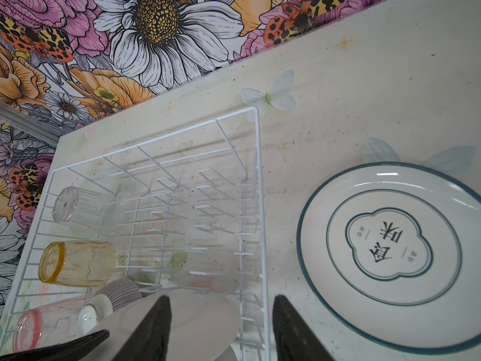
Need the left-right offset of the stacked plates at column 406, row 259 wrt the fingertips. Answer in a sentence.
Answer: That's 0.198 m to the right.
How far away along the pointing direction is the stacked plates at column 406, row 259 from the gripper fingertips? Answer in a sentence.
Answer: It's 0.096 m.
